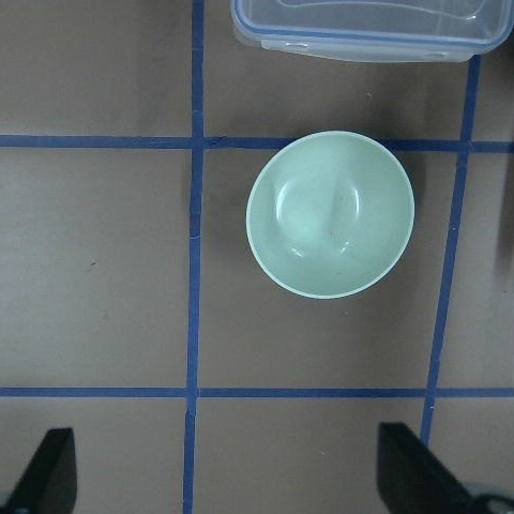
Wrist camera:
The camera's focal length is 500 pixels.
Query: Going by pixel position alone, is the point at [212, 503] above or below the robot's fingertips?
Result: below
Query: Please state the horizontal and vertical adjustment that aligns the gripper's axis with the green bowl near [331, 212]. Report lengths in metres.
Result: 0.118 to the right; 0.065 up
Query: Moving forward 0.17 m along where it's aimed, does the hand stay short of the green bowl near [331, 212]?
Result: yes
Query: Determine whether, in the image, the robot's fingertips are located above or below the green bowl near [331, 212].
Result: below
